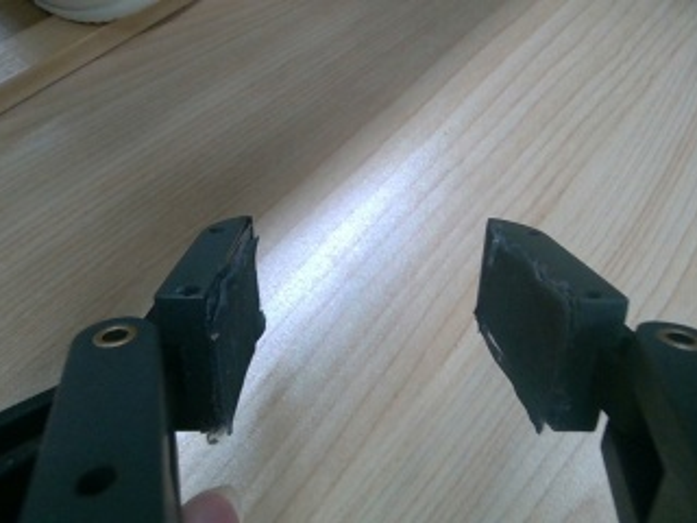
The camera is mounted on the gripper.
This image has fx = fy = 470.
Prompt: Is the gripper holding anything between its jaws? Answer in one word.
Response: No

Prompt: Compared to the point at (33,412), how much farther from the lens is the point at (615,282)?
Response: About 93 mm.

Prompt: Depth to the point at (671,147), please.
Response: About 193 mm.

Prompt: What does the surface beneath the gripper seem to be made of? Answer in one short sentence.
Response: It seems to be made of light wood with a visible grain.

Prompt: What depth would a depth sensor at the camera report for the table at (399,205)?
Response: About 168 mm.

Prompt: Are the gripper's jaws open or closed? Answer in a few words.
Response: They are open.

